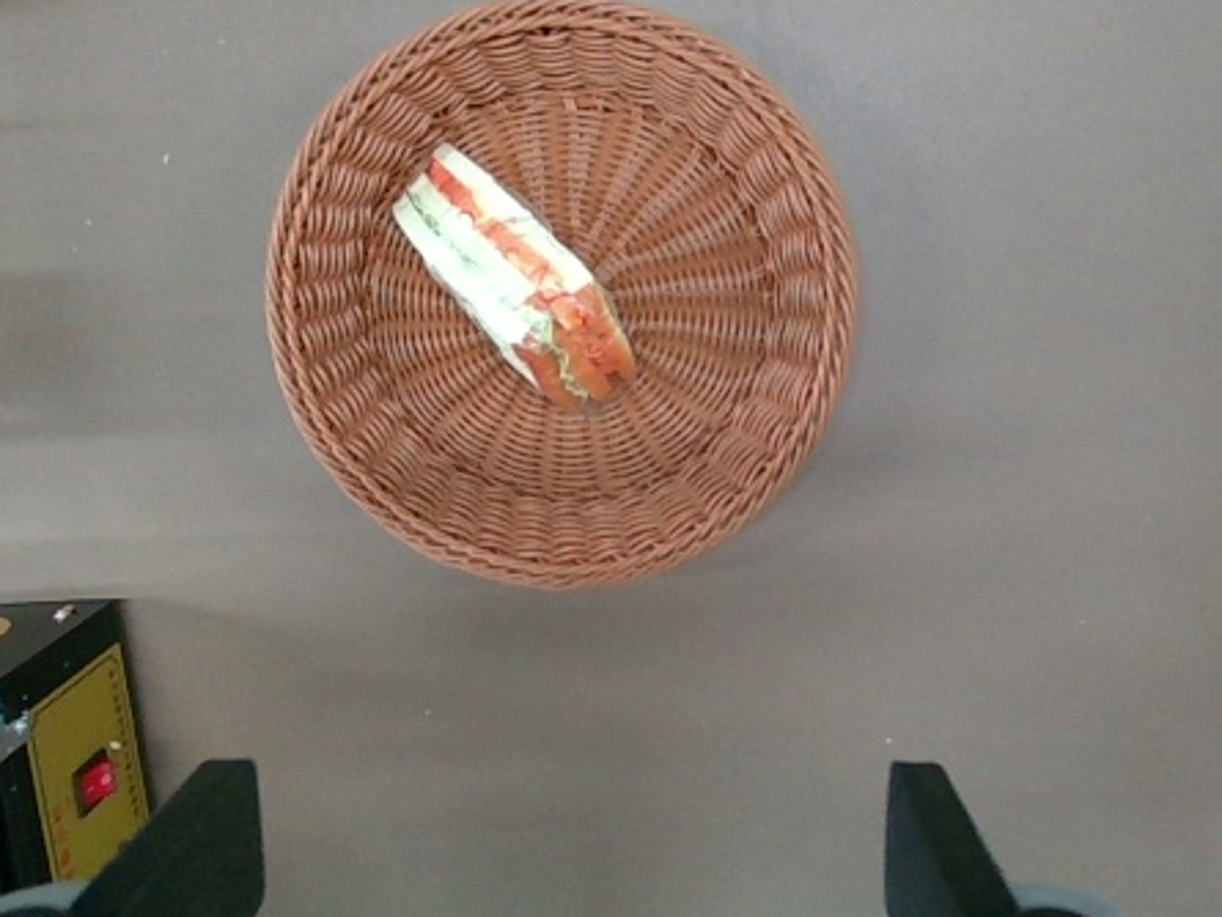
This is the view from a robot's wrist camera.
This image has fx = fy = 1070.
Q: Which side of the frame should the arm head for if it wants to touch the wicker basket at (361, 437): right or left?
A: Left.
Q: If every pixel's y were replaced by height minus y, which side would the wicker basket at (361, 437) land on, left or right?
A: Left.
